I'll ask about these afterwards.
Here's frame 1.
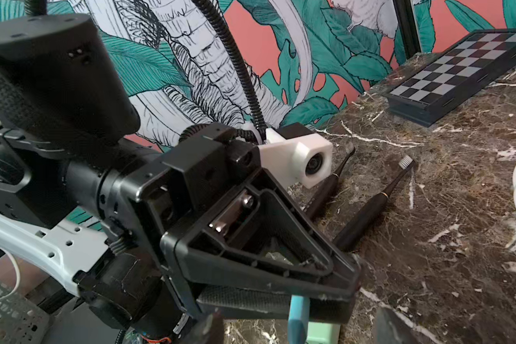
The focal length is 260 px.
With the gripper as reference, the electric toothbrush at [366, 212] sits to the right.
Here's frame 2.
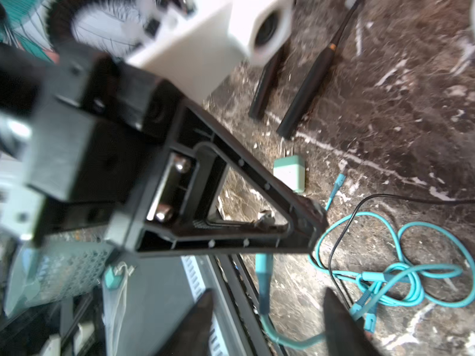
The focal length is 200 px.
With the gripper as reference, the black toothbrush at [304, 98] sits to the right.
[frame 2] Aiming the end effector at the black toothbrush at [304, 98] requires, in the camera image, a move up.
